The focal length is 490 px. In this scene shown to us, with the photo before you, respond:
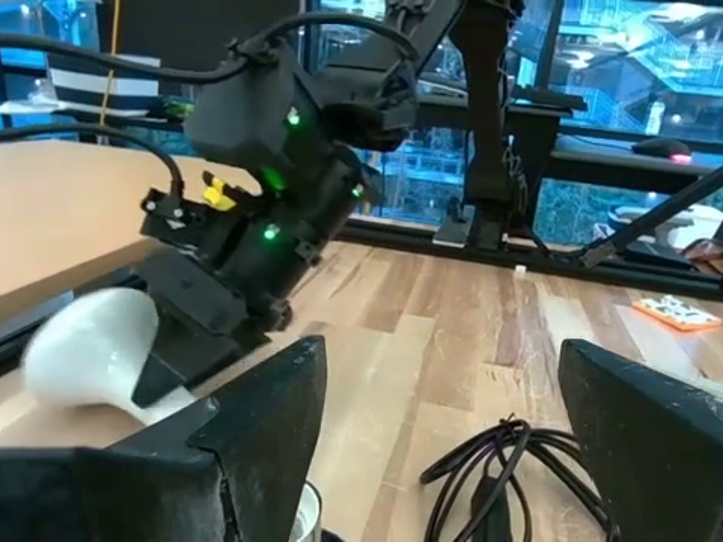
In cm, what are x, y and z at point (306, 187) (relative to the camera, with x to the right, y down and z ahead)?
(-3.4, -5.2, 30.6)

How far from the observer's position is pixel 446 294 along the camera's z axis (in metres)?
0.627

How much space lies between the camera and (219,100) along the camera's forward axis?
281 mm

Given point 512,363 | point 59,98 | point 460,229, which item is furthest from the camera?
point 59,98

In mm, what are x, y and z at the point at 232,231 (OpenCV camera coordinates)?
(-83, -26, 324)

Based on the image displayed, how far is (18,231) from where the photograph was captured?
0.690m

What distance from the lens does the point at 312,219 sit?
0.321 m

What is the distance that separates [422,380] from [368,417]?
0.075m

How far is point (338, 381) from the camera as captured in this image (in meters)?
0.425

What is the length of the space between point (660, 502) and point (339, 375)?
1.229 ft

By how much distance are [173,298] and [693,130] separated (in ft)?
12.198

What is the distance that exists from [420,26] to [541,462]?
341 millimetres

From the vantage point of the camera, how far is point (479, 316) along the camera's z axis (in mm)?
569

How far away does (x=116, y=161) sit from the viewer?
1226mm

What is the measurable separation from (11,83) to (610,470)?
12.810ft

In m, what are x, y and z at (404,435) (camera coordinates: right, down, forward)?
(0.033, 0.124, 0.364)

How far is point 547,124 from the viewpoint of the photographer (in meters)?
1.021

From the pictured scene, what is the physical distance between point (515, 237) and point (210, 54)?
7.059 feet

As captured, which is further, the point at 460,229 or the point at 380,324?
the point at 460,229

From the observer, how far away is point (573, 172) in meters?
1.071

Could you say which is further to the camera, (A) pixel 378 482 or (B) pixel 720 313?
(B) pixel 720 313

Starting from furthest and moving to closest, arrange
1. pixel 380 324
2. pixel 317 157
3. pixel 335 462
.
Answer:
1. pixel 380 324
2. pixel 335 462
3. pixel 317 157
